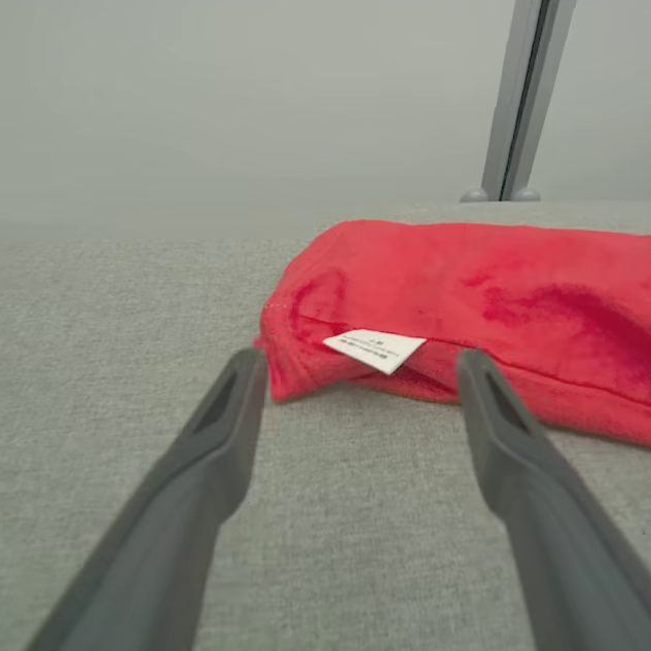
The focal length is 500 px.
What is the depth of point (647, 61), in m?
0.58
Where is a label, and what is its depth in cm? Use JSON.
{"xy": [374, 348], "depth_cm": 18.1}
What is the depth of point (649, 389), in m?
0.18
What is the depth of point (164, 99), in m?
0.56
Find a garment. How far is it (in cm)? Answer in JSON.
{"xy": [544, 315], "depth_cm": 19.7}
